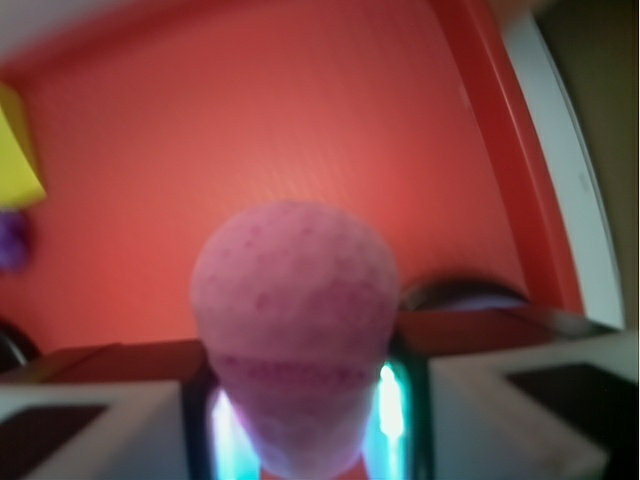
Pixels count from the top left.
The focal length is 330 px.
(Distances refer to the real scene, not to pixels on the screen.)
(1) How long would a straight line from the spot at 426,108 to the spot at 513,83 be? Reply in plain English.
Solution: The segment joining the spot at 426,108 and the spot at 513,83 has a length of 0.040 meters.
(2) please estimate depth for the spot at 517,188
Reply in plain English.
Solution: Measured from the camera, the spot at 517,188 is 0.156 meters away.
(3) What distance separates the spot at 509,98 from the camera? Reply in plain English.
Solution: Judging by eye, the spot at 509,98 is 0.145 meters from the camera.
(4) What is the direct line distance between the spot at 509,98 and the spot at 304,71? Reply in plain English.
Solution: The distance from the spot at 509,98 to the spot at 304,71 is 0.098 meters.
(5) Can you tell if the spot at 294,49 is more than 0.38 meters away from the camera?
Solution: No
